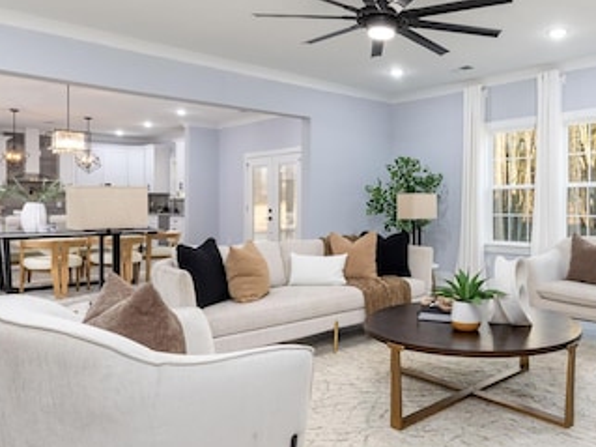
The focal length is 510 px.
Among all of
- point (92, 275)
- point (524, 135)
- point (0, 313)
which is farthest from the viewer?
point (92, 275)

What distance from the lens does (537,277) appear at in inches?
158

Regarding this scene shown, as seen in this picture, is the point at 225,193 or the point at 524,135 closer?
the point at 524,135

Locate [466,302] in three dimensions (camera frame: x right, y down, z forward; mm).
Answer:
(947, 439, 2699)

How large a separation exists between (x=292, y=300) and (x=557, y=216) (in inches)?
126

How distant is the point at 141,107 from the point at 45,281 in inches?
115

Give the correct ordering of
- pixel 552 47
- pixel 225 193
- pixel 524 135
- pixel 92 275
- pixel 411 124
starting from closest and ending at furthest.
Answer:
pixel 552 47, pixel 524 135, pixel 411 124, pixel 92 275, pixel 225 193

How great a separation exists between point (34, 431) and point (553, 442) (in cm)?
210

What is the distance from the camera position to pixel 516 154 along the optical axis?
19.1ft

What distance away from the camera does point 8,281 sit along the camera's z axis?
749 cm

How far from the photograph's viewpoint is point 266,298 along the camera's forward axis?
13.1ft

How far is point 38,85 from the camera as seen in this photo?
747 cm

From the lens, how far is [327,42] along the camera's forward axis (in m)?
4.94

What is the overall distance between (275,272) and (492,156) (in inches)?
131

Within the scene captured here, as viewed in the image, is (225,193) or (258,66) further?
(225,193)

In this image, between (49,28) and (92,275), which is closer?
(49,28)

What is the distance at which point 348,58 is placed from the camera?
5.50m

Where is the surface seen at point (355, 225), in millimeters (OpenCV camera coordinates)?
(852, 20, 7001)

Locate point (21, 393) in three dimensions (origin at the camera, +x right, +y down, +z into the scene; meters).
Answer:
(-0.68, 0.44, 1.53)

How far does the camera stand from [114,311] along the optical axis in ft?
6.16

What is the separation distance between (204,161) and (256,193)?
1.55 metres

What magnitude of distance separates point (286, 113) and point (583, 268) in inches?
155

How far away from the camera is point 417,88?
22.1ft
